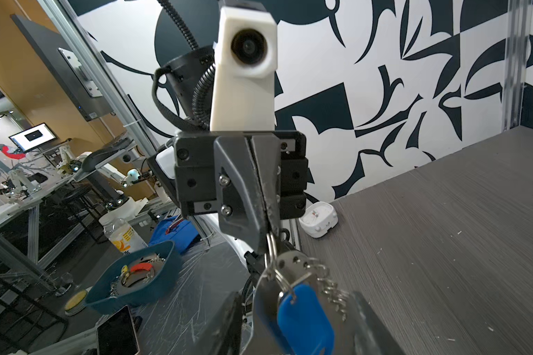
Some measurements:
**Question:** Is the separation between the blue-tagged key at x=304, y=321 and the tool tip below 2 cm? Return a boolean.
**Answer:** true

